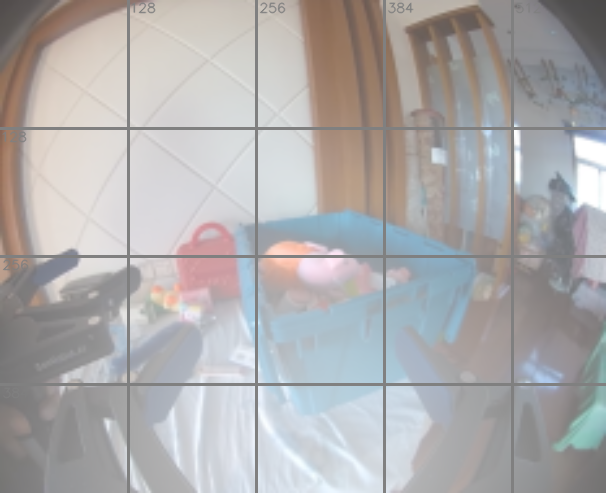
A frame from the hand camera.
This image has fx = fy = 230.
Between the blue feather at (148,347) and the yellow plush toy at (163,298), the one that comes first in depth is the blue feather.
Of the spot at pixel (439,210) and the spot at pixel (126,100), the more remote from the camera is the spot at pixel (439,210).
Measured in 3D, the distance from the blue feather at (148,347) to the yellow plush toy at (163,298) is 23 centimetres.
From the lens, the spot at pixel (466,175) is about 111 centimetres away.
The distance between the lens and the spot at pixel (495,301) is 99 centimetres.
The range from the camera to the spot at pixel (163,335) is 64 centimetres.
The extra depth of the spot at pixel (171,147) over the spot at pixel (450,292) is 39 centimetres.
